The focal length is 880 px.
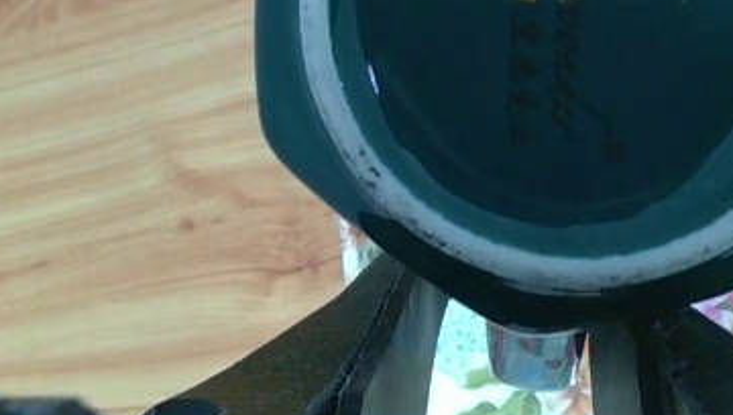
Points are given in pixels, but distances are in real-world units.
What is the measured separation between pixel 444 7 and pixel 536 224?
0.024 meters

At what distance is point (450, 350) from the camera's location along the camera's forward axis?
0.217 m

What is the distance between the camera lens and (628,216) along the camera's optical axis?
0.088 meters

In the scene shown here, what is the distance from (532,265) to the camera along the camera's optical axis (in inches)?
3.49

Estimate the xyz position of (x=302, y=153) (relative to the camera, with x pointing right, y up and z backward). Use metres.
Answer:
(-0.006, 0.006, -0.092)

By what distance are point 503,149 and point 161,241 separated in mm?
156

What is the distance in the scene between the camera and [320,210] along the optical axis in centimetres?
21.6

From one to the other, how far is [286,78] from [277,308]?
0.146 meters

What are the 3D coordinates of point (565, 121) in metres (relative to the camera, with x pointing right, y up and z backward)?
(0.020, 0.009, -0.088)

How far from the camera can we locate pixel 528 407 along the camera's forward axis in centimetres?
21.8

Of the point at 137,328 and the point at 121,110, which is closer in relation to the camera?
the point at 121,110

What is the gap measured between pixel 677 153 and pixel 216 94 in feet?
0.472

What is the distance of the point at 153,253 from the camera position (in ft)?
0.771

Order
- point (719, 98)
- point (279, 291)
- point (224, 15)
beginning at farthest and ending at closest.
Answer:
point (279, 291)
point (224, 15)
point (719, 98)

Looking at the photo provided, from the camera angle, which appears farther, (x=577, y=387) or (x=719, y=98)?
(x=577, y=387)

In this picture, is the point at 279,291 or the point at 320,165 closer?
the point at 320,165

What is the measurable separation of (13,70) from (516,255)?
173 mm

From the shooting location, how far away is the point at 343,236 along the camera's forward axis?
0.697 feet

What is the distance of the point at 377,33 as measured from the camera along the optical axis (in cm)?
9.0

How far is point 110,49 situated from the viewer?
215mm

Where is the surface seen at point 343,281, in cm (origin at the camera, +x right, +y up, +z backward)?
(-0.5, -1.8, -22.3)

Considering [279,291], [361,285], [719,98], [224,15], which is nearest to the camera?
[719,98]
